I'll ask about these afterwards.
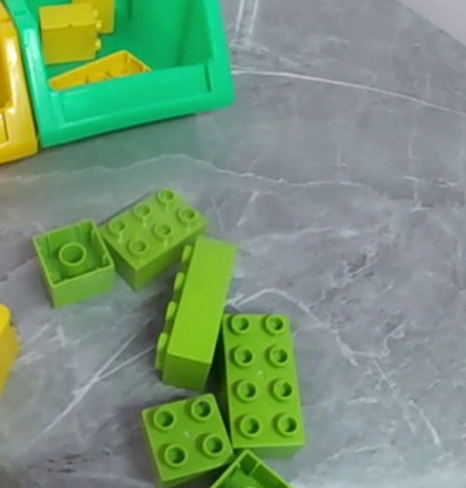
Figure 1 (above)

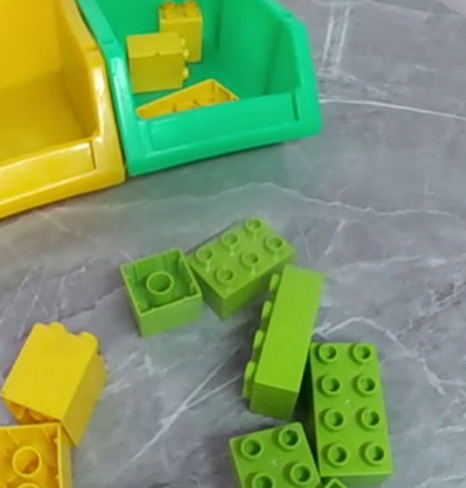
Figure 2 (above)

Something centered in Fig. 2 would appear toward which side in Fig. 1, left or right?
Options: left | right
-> left
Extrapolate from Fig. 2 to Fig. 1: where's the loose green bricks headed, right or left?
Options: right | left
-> left
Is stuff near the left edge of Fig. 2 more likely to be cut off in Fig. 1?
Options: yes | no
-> yes
